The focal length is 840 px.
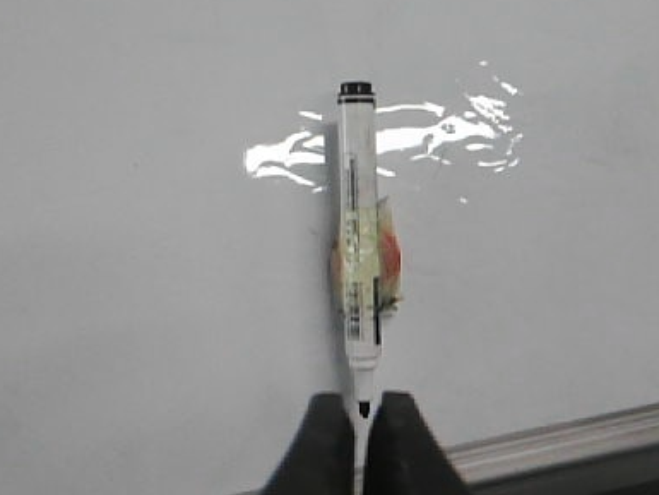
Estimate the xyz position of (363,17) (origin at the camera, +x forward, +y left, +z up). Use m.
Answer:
(0.352, -0.014, 0.097)

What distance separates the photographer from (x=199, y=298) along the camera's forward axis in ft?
1.143

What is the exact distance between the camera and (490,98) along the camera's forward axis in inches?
14.28

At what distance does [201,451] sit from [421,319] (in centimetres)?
10.6

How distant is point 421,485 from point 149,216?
0.888 ft

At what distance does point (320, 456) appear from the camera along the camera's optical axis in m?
0.094

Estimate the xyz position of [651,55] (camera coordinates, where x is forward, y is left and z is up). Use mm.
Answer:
(372, -144, 86)

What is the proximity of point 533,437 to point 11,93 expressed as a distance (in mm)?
260

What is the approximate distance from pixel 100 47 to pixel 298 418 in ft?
0.563

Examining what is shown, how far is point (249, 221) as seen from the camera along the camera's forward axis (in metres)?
0.350

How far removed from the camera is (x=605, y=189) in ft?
1.222

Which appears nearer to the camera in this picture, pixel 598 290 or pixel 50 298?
pixel 50 298

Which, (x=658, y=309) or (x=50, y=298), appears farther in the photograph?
(x=658, y=309)

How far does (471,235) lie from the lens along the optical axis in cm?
36.5

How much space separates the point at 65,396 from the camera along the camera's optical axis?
1.123 ft

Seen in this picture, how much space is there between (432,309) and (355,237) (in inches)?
2.16

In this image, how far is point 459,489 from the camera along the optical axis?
89mm

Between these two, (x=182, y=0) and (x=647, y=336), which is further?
(x=647, y=336)

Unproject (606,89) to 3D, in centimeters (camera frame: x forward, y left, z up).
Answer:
(37.0, -12.3, 7.0)

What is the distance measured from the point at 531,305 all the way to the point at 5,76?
23.7 centimetres

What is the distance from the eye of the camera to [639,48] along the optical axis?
371 mm
